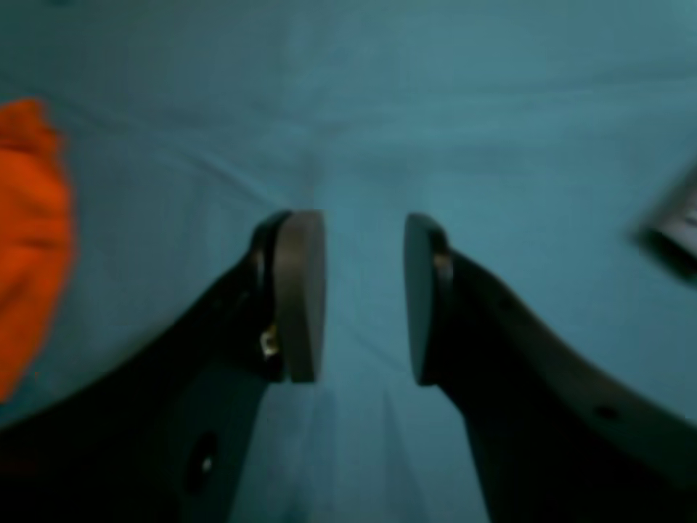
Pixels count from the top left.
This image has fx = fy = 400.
Input: What's the z-distance of the surface at (95, 358) from the camera?
Output: I'd estimate 0.214m.
Input: What's the z-distance of the surface at (135, 220) from the camera?
Output: I'd estimate 0.226m.
Input: What's the z-distance of the surface at (361, 99) from the camera?
Output: I'd estimate 0.221m.
Input: What's the z-distance of the surface at (690, 134) from the camera?
Output: I'd estimate 0.199m.
